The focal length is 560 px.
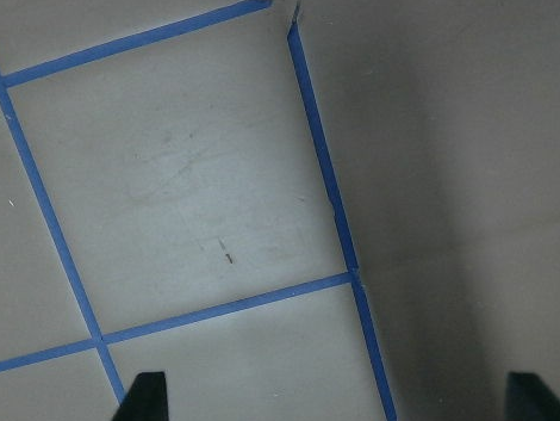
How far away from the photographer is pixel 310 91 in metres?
0.452

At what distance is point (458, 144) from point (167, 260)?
26.8 centimetres

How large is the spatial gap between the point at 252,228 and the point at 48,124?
19.1 cm

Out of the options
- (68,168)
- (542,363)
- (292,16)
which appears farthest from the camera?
(542,363)

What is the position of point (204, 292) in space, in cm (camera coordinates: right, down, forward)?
(-6.8, 7.4, 50.2)

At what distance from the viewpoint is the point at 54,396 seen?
0.535 meters

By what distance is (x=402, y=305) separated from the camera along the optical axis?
1.638 ft

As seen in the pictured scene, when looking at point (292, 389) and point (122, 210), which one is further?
point (292, 389)

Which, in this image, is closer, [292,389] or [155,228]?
[155,228]

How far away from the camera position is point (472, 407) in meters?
0.524

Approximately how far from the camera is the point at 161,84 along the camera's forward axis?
45.3 cm

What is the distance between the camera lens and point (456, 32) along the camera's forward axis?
437 mm

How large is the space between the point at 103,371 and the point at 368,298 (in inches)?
10.14

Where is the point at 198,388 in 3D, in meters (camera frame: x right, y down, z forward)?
(-0.077, 0.168, 0.527)

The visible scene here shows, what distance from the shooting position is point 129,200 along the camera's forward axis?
1.576 feet

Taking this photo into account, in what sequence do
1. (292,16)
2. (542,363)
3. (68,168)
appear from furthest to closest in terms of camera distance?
(542,363) > (68,168) > (292,16)

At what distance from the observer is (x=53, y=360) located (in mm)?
524

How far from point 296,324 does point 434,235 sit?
147 millimetres

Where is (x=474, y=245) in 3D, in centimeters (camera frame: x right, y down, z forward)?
(16.9, 3.0, 48.2)

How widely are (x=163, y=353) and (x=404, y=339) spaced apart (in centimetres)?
22.2

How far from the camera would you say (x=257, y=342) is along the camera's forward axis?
513mm

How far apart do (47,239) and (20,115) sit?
0.109 m

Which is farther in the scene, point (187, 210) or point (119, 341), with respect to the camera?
point (119, 341)
